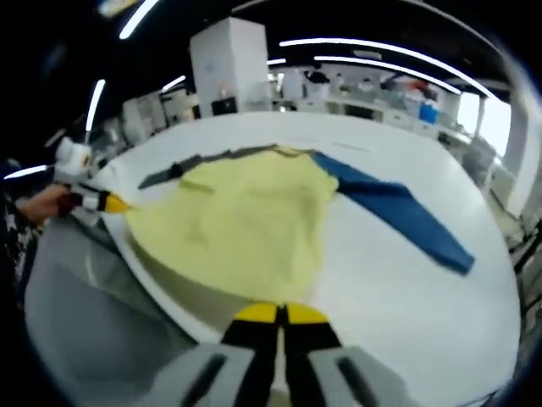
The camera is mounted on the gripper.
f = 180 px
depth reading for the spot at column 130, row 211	24.8 cm
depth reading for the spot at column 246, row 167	38.0 cm
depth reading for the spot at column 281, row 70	436.3 cm
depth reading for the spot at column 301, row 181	31.9 cm
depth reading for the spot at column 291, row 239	20.8 cm
